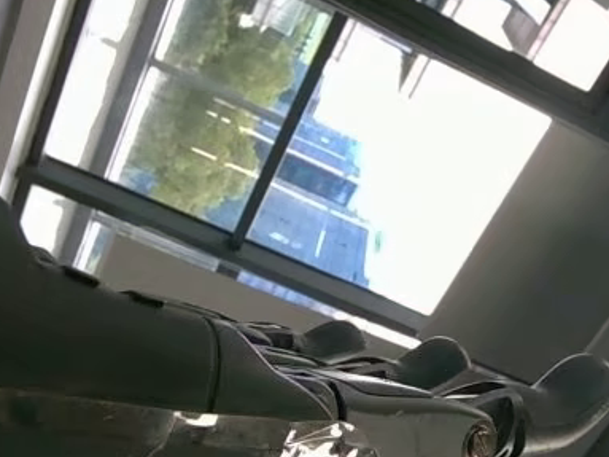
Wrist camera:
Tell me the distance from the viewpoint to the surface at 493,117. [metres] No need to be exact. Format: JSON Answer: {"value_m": 3.14}
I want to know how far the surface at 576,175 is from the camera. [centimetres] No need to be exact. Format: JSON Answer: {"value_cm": 314}
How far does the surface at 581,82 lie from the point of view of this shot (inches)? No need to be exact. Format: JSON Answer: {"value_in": 116}
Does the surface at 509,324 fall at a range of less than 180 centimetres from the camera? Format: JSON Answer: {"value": false}
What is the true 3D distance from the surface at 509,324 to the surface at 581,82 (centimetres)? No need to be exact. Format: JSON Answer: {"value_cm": 132}
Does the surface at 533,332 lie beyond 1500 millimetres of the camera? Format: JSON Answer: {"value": true}
